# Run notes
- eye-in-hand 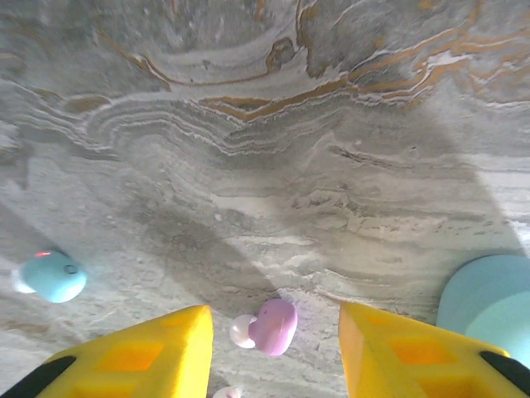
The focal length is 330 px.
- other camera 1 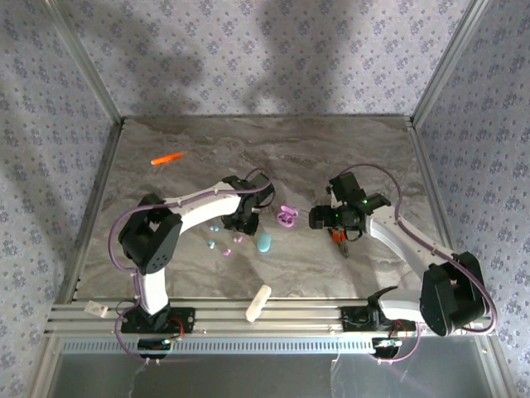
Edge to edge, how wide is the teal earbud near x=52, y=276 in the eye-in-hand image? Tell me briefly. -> About 1.7cm, judging by the image.
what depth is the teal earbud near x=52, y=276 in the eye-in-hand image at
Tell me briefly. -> I'd estimate 11.6cm.
